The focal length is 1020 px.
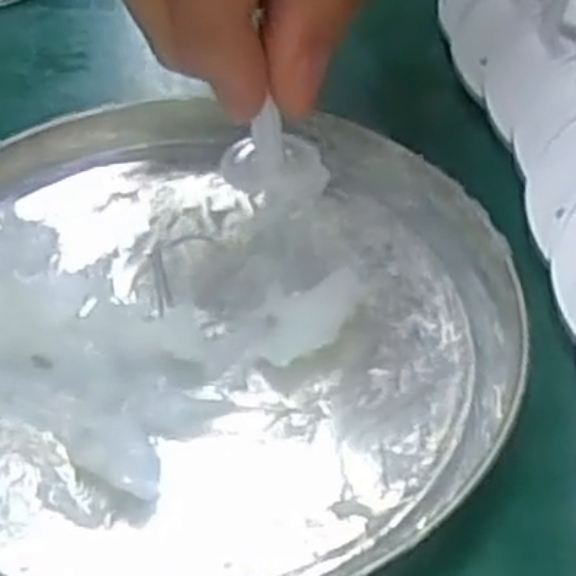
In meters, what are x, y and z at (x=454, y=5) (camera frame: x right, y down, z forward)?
(0.042, -0.072, 0.269)

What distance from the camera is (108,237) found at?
0.221m

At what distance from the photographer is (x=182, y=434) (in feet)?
0.599

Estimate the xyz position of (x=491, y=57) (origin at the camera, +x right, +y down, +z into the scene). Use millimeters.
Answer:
(48, -55, 252)

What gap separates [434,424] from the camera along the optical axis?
0.184 meters

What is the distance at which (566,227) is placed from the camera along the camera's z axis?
0.210 m

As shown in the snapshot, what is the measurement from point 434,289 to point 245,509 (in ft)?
0.206

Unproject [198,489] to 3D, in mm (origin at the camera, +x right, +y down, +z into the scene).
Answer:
(-16, 35, 175)

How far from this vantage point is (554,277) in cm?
20.3

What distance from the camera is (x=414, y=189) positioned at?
22.0 centimetres

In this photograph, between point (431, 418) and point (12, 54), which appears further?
point (12, 54)

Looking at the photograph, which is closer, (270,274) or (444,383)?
(444,383)

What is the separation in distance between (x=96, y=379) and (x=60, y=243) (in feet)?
0.146

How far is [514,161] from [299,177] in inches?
1.99

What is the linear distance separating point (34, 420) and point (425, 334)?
76 mm

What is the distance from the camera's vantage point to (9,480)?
17.5 centimetres

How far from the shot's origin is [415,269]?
0.695ft

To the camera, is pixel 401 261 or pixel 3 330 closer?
pixel 3 330

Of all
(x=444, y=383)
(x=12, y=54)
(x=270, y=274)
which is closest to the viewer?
(x=444, y=383)

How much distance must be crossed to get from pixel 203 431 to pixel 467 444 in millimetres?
47

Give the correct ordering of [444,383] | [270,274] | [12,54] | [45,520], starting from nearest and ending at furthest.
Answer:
[45,520], [444,383], [270,274], [12,54]

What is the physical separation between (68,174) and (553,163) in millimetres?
106

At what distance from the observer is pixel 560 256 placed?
20.5 cm
